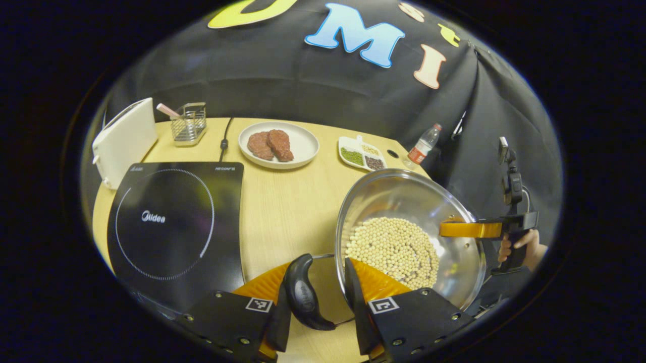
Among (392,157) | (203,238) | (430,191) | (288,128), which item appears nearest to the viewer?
(203,238)

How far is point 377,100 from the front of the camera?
0.596 m

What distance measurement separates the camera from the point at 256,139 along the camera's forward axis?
403 millimetres

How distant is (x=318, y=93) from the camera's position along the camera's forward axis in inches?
20.44

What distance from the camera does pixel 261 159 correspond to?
330 mm

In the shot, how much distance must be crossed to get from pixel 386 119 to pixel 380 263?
2.404 feet

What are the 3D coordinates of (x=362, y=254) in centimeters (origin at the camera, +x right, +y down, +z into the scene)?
(4.9, 10.1, 18.5)

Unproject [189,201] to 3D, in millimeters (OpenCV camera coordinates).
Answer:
(-214, 29, 191)

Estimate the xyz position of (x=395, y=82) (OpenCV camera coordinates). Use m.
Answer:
(0.322, -0.522, 0.532)

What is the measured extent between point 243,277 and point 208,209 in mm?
124

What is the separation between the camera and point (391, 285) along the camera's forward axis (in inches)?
3.32

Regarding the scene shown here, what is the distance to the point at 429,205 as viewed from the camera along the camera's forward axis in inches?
9.81

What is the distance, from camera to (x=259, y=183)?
0.324 meters

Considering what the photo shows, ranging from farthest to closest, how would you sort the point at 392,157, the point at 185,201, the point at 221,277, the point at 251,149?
the point at 392,157 → the point at 251,149 → the point at 185,201 → the point at 221,277

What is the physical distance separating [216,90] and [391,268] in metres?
0.710

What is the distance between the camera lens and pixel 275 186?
33.3 centimetres

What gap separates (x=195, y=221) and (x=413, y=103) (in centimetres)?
94.3

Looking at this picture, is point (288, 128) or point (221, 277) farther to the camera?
point (288, 128)

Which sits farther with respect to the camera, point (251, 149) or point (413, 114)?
point (413, 114)

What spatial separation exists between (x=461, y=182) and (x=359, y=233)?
0.947 meters

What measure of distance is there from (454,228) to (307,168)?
36.4 centimetres

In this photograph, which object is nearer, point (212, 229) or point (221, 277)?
point (221, 277)

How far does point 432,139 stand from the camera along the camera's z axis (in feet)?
1.597
